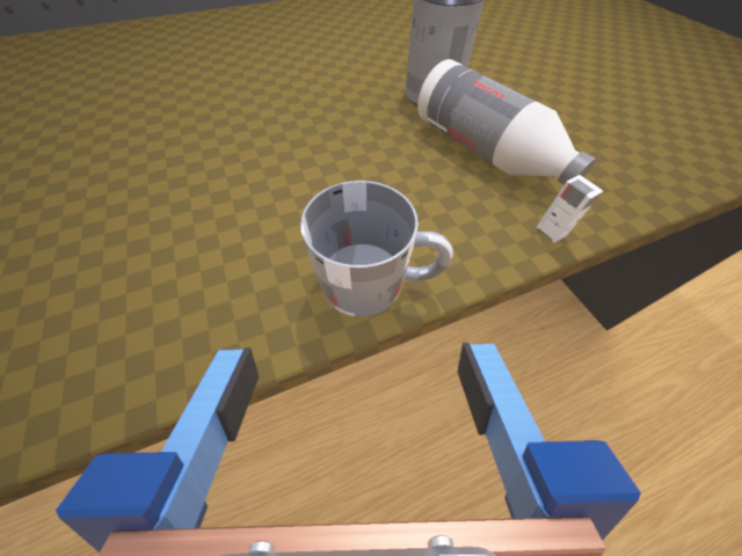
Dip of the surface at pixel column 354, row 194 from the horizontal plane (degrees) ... 88
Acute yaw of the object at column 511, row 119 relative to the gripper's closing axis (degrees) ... 53
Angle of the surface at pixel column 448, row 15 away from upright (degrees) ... 0
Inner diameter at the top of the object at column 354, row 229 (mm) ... 71
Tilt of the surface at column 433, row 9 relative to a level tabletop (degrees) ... 90
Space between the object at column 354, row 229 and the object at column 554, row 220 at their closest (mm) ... 116
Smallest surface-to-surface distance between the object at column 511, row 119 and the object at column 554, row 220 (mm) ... 24
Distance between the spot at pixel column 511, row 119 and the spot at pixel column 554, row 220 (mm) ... 102
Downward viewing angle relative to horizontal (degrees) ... 57
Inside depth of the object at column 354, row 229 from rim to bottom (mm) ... 65
